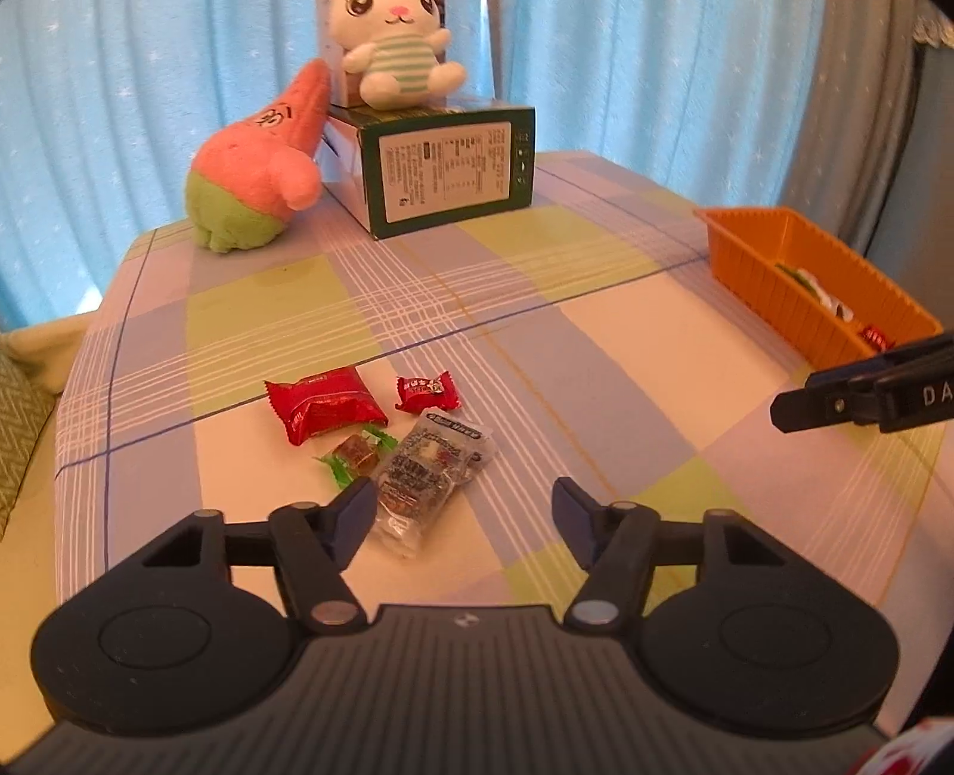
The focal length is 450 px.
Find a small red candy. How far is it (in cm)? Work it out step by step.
Location: (427, 390)
Edges: (399, 397), (457, 390)
Apparent size = sqrt((457 - 399)**2 + (397 - 390)**2) = 58 px
Real size ~ 3.7 cm
Distance = focal length * real size / apparent size = 450 * 3.7 / 58 = 28.7 cm
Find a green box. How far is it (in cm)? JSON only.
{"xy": [441, 170], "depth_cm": 43.2}
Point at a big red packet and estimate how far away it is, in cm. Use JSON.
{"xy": [324, 405], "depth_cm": 25.1}
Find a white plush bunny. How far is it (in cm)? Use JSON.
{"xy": [396, 51], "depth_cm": 35.4}
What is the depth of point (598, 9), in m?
0.573
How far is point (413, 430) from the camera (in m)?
0.246
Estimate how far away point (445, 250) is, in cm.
43.0
